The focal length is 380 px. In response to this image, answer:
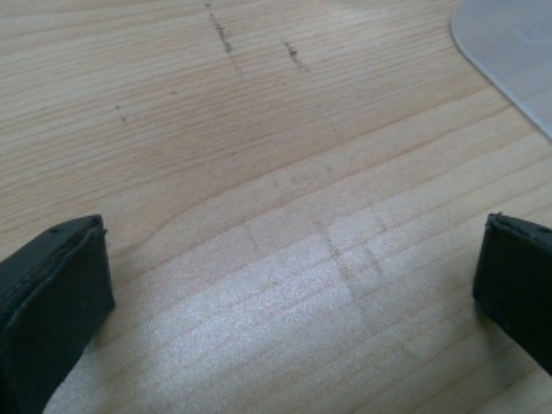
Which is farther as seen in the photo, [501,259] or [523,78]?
[523,78]

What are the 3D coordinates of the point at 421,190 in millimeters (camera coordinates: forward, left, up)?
(112, -42, 5)

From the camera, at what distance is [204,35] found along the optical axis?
0.137 metres

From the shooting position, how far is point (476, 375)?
0.091 metres

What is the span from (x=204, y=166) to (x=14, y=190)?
0.056 meters

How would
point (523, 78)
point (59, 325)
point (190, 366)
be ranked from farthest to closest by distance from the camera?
point (523, 78), point (190, 366), point (59, 325)

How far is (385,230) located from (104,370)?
0.264 ft

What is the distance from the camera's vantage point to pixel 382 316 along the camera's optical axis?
96mm

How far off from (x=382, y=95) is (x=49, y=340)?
0.382 ft

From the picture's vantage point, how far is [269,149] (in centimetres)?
11.6

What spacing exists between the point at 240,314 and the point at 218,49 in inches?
3.70

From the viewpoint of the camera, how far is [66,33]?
0.134 meters

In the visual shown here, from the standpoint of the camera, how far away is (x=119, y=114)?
0.119 metres

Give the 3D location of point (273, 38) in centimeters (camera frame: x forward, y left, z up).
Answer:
(13.7, 0.1, 6.2)

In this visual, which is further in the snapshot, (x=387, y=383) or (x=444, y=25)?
(x=444, y=25)

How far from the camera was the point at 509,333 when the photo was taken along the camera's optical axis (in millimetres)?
83

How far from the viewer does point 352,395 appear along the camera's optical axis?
0.286 feet
